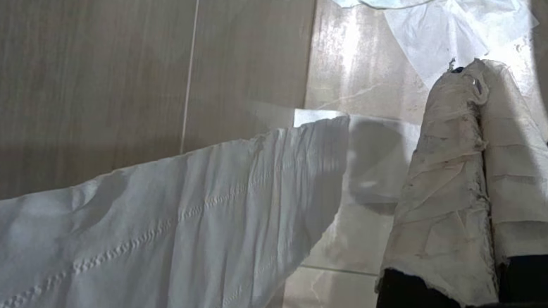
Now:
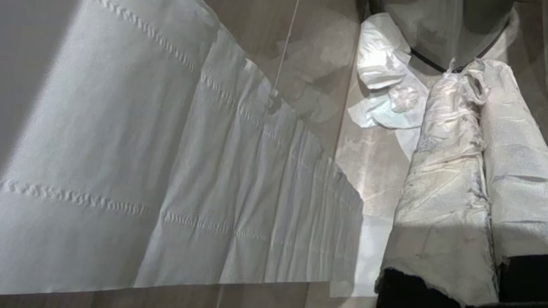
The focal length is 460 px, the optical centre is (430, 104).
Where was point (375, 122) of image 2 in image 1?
[358, 1]
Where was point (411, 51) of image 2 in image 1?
out of view
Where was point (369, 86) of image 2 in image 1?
out of view
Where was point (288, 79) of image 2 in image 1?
out of view
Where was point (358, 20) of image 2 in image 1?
out of view
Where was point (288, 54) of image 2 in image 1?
out of view
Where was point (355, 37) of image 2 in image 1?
out of view
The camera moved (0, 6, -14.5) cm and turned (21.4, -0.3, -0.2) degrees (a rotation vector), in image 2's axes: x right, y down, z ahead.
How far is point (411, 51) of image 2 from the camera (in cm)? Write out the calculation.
Same point in image 1: out of view, so can't triangulate
Estimated depth ≈ 77.5 cm
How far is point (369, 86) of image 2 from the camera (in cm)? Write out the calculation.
Same point in image 1: out of view, so can't triangulate
Estimated depth ≈ 71.2 cm
